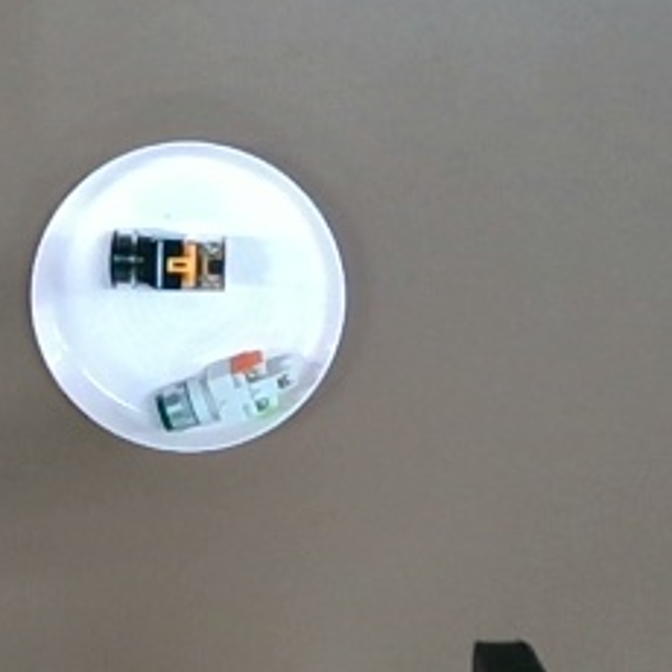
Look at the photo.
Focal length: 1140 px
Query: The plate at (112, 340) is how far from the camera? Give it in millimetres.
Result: 681 millimetres or so.
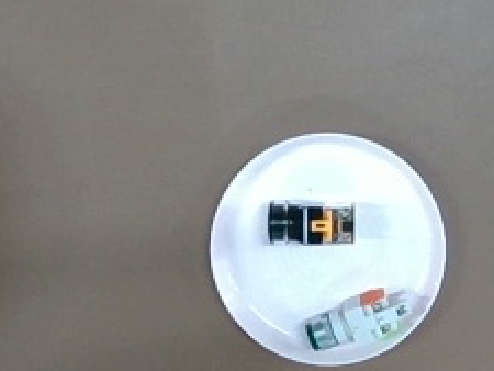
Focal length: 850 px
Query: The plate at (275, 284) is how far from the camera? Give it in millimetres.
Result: 685 millimetres or so.
